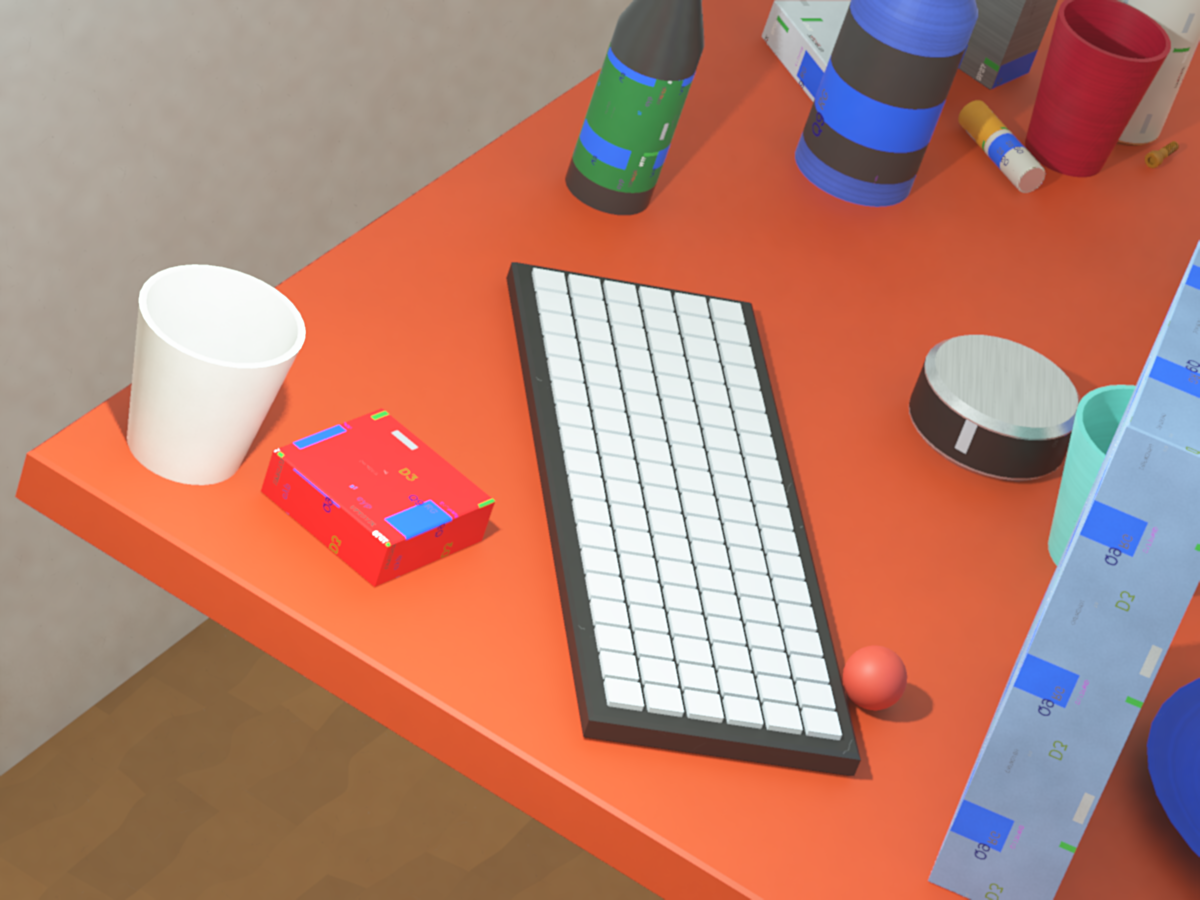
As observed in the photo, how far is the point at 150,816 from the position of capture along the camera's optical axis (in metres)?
3.30

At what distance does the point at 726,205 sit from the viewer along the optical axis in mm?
2456

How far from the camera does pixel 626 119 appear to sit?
93.78 inches

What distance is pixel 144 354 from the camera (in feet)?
6.86

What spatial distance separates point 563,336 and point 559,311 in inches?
0.75

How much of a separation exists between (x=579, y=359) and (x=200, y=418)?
251 mm

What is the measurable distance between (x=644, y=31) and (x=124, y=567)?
1.04 m

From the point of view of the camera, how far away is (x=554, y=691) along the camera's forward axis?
2076mm

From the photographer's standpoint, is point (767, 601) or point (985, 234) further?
point (985, 234)

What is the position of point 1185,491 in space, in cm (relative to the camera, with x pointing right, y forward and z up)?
(24.4, 190.4, -1.7)

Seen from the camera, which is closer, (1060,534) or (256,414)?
(256,414)

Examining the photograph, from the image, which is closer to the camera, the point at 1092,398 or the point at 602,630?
the point at 602,630

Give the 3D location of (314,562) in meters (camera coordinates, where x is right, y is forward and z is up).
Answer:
(-0.132, 2.102, -0.052)

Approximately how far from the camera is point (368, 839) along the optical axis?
3.34 m

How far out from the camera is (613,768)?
2044mm

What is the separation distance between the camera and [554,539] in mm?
2156

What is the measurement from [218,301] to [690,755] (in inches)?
12.21
